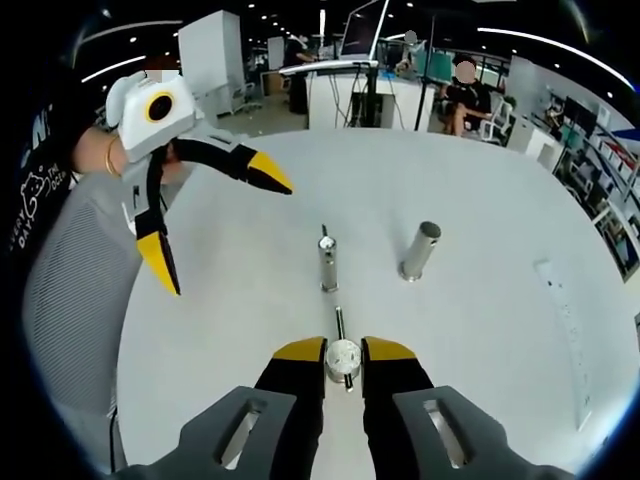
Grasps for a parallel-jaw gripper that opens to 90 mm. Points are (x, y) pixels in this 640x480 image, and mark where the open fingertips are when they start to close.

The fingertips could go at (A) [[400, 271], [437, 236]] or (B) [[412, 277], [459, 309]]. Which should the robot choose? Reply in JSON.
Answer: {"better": "A", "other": "misses"}

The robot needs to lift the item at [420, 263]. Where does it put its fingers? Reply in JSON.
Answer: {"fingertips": [[399, 241], [439, 262]]}

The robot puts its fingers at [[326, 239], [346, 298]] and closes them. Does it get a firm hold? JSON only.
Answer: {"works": true}

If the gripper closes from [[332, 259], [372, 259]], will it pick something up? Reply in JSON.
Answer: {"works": false, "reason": "finger_hits_object"}

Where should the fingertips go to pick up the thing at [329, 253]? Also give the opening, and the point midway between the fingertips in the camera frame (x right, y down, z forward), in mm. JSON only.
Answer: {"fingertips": [[307, 268], [349, 267]], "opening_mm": 35, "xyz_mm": [-5, 20, 173]}

